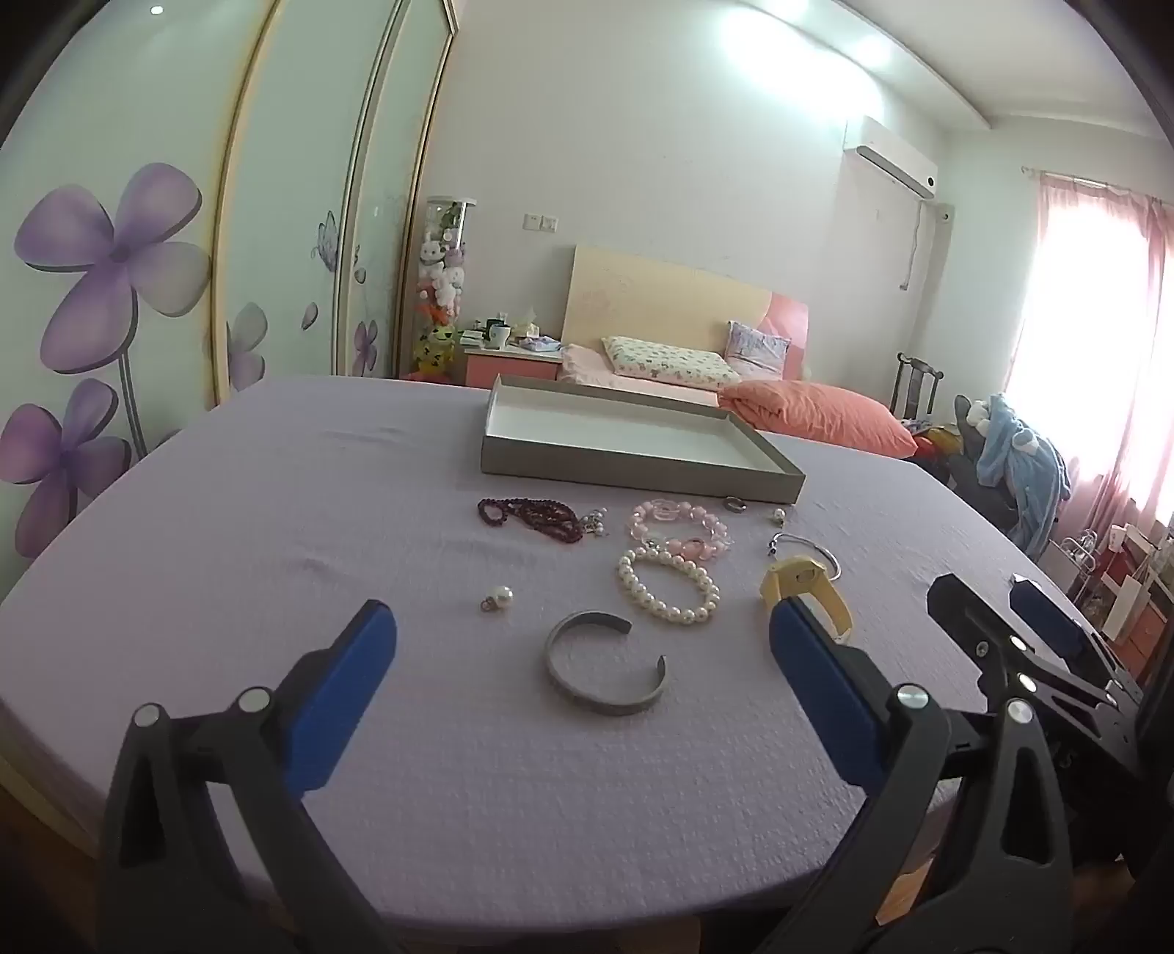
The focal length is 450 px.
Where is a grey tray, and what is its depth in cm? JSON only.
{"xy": [630, 466], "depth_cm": 40.4}
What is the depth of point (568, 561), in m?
0.304
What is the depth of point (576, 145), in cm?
192.5
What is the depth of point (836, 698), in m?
0.073
